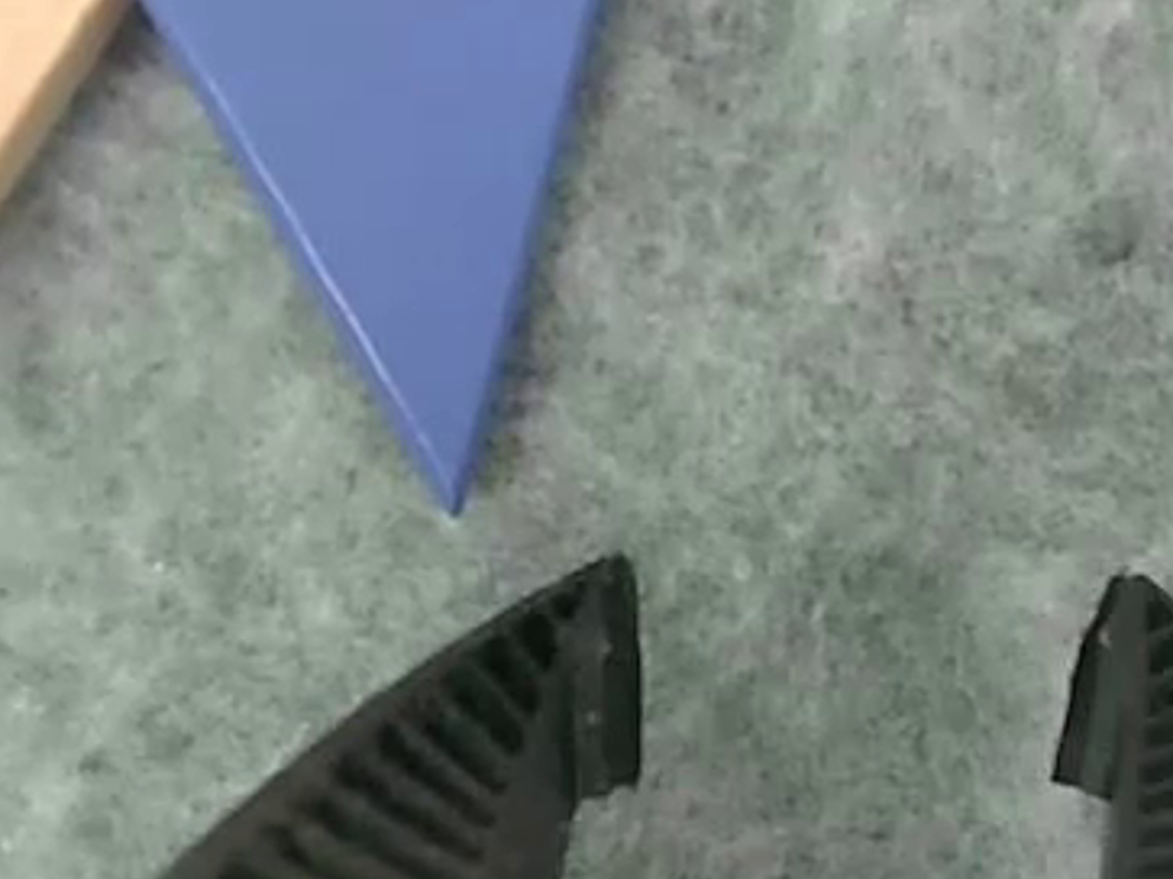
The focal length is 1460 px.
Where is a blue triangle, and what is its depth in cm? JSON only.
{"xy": [382, 40], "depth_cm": 11.4}
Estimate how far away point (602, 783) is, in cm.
11.4
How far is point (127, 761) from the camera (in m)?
0.121
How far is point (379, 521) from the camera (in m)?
0.125
